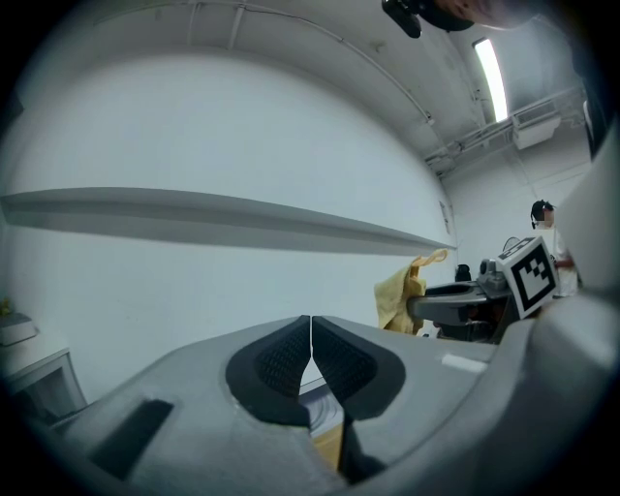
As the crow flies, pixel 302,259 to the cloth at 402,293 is 22.9 inches.
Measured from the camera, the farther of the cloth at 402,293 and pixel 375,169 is pixel 375,169.
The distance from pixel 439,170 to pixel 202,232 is 157.5 inches.
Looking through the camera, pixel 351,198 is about 30.2 inches away.
